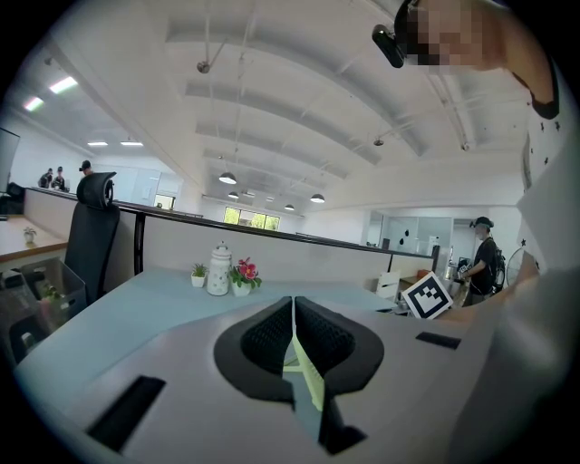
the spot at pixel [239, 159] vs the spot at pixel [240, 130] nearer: the spot at pixel [240, 130]
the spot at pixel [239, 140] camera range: 12 feet
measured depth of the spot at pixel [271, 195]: 20 feet
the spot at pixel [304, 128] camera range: 10 feet
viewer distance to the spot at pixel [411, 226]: 13 feet
